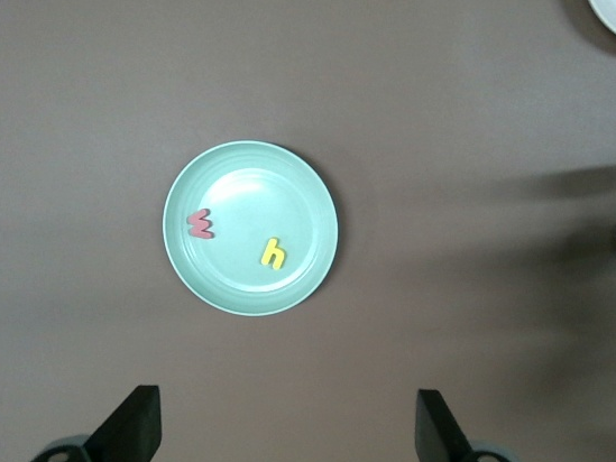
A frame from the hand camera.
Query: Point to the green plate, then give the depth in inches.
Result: <311, 267>, 19.8 inches
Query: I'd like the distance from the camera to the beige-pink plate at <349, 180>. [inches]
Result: I can't see the beige-pink plate here.
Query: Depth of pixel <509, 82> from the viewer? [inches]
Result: Depth: 18.4 inches.
